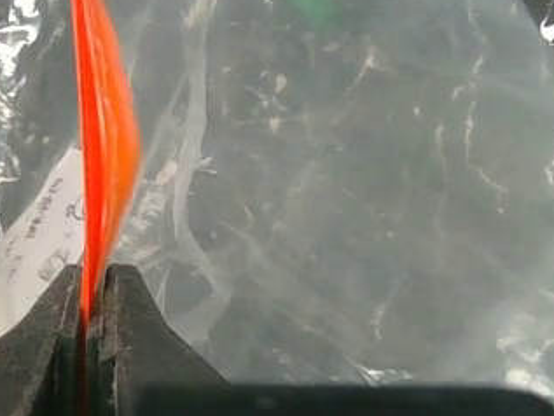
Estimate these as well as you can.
[request] Give an estimate of the distance between the surface at 437,338 and the surface at 275,374. Use m.
[reply] 0.073
[request] Work out how far the surface at 275,374 is from the camera's viewpoint. Use m.
[reply] 0.357
[request] Along the viewing direction, how far away is the surface at 352,284 (m)?
[reply] 0.355
[request] Tell me the distance between the surface at 198,366 and the surface at 360,93. Use m.
[reply] 0.291
[request] Is the distance from the camera to the surface at 34,399 greater than the distance to the surface at 437,338?
[reply] No
